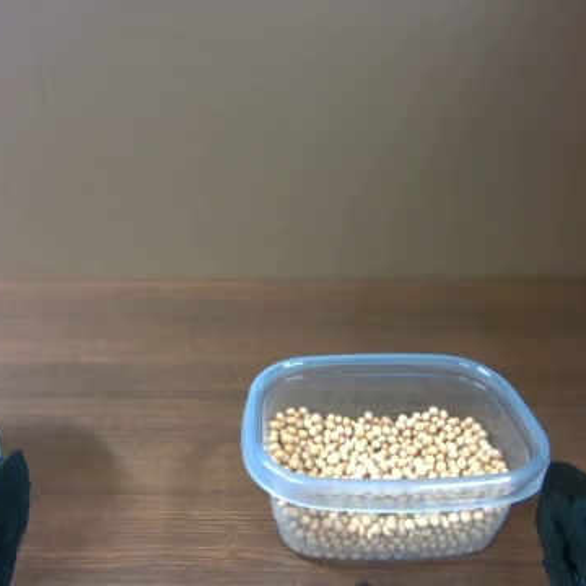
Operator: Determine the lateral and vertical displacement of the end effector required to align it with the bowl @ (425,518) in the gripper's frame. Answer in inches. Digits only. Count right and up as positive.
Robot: [+2.7, -5.5]
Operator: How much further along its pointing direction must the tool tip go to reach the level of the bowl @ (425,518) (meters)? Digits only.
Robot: 0.121
